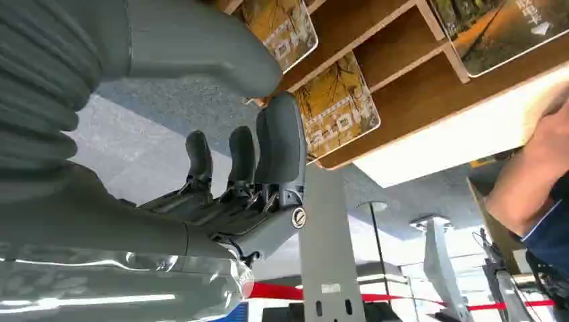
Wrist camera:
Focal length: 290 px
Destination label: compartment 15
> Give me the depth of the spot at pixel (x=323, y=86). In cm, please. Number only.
16.9
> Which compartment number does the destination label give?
The label gives compartment 15.
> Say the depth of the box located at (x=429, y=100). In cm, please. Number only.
15.4
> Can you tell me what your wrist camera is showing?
A grey robotic hand is near a brown compartmented shelf or tray holding cards with golden autumn tree pictures, with a person's arm at the right and a bright room behind.
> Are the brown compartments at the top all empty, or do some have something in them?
Some hold picture cards
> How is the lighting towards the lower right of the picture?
Very bright, partly washed out
